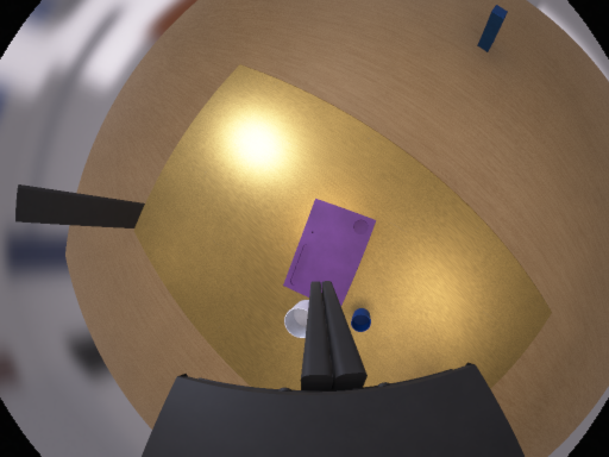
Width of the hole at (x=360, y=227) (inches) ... 1
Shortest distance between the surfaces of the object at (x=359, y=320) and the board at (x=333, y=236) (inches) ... 1
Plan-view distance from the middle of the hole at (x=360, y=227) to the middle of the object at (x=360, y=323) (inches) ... 7
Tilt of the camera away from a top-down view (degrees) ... 16
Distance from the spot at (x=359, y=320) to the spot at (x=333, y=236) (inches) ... 7
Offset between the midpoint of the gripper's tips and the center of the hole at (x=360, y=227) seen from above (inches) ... 2
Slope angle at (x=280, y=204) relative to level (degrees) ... 0
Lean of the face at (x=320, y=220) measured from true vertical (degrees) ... 90
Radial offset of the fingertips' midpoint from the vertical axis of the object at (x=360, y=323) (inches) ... 5
